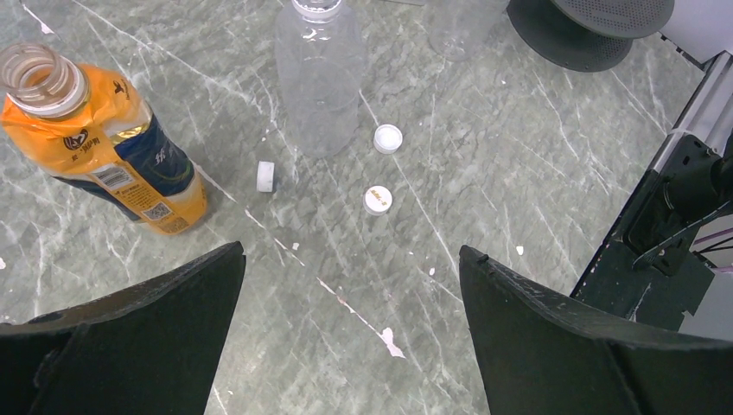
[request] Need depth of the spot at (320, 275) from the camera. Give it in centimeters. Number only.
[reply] 37.0
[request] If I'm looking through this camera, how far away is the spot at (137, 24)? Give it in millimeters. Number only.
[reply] 416
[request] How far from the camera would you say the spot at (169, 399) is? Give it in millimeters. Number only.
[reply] 95
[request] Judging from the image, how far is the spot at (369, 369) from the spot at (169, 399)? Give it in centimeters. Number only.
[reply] 28.2
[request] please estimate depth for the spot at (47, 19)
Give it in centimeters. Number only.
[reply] 40.0
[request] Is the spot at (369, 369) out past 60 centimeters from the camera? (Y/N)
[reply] N
